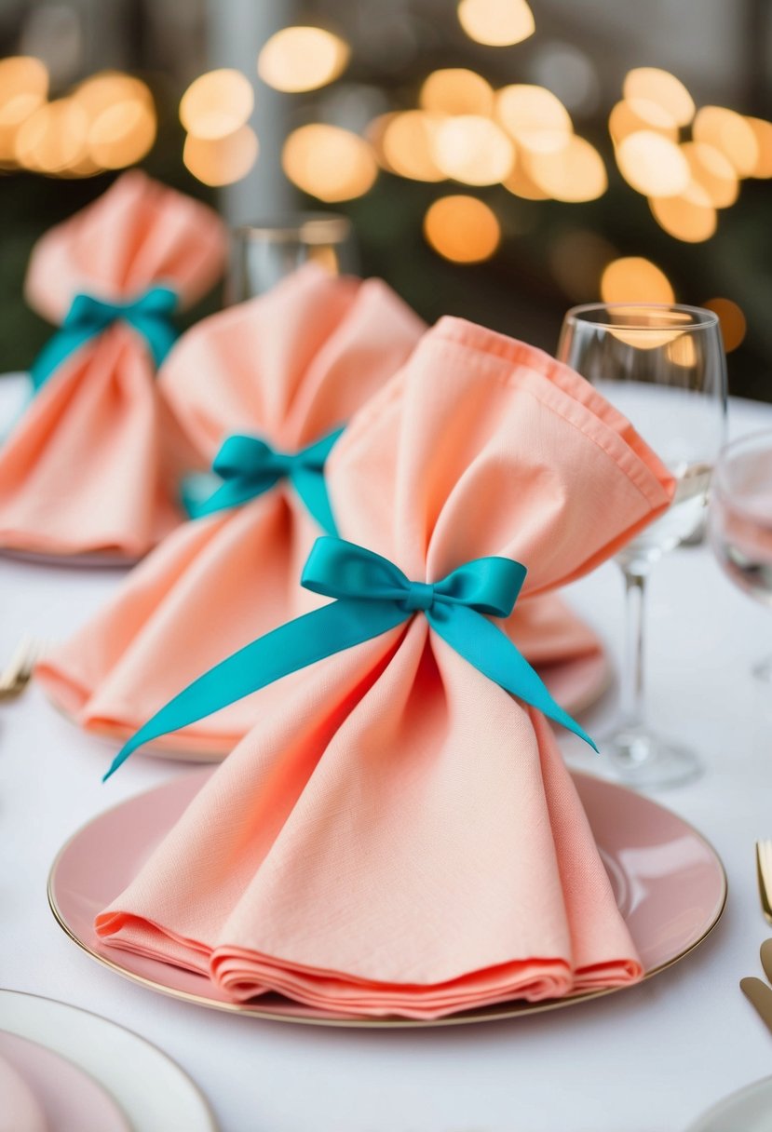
The z-distance from the camera to the wine glass at <687, 443> is 0.849 meters.
From the wine glass at <687, 443> to the teal ribbon bow at <365, 622> it is 0.171 meters.
The estimated depth of the folded peach napkin at <413, 726> from the camera is 0.763 meters.
